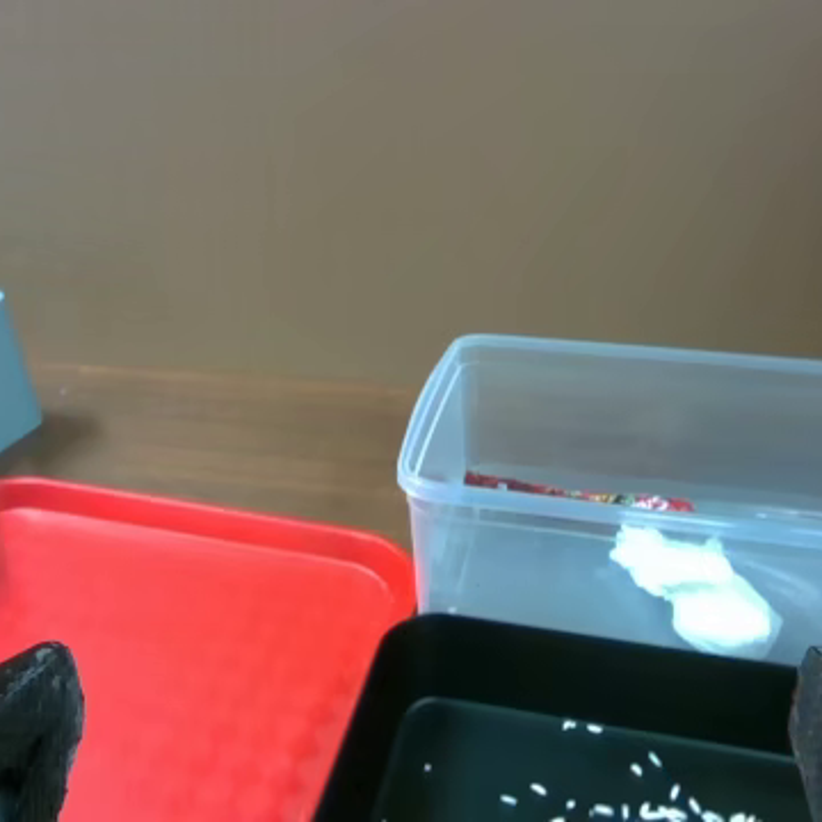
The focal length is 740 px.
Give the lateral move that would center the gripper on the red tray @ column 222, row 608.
11.0 centimetres to the left
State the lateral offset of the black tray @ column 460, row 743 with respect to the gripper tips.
0.9 centimetres to the right
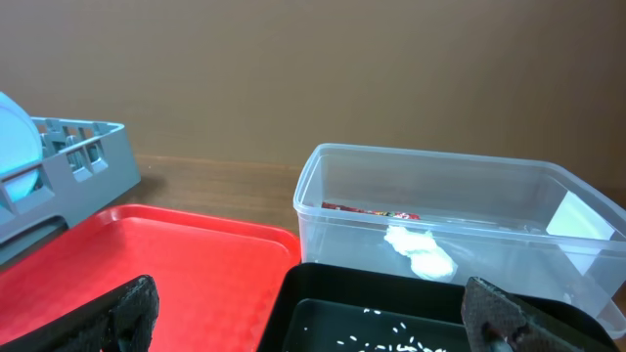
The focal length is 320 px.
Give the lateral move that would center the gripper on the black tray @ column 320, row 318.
0.9 centimetres to the right
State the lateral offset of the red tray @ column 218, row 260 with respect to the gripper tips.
11.0 centimetres to the left
